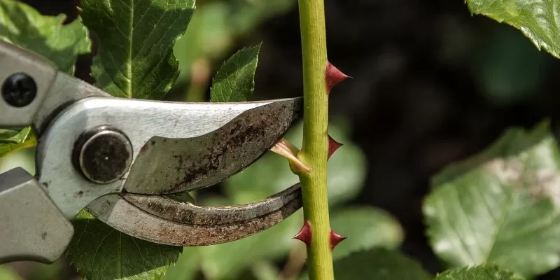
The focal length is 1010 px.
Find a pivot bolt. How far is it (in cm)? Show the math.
Location: (103, 155)
Endpoints: (73, 158), (131, 151)
Span in pixels = sqrt((131 - 73)**2 + (158 - 151)**2) = 58 px
Actual span ~ 1.5 cm
Distance = focal length * actual span / span in pixels = 1010 * 1.5 / 58 = 26.1 cm
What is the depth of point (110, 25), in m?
0.278
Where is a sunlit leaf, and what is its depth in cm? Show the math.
Location: (236, 77)
Endpoints: (219, 101), (258, 45)
Span in pixels = sqrt((258 - 219)**2 + (101 - 45)**2) = 68 px
Actual span ~ 1.8 cm
Distance = focal length * actual span / span in pixels = 1010 * 1.8 / 68 = 26.7 cm
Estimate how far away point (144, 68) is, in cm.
28.1
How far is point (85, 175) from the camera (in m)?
0.256
